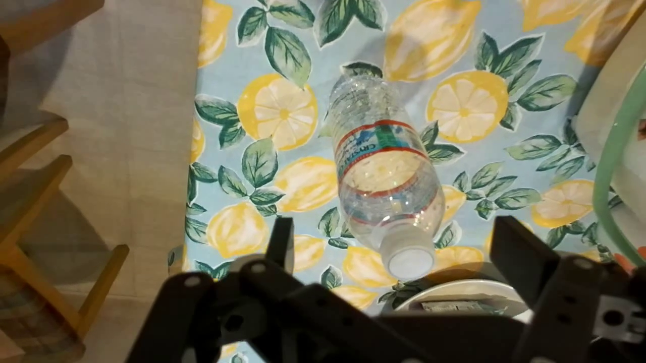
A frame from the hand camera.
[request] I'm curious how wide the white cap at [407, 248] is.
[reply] 0.027 m
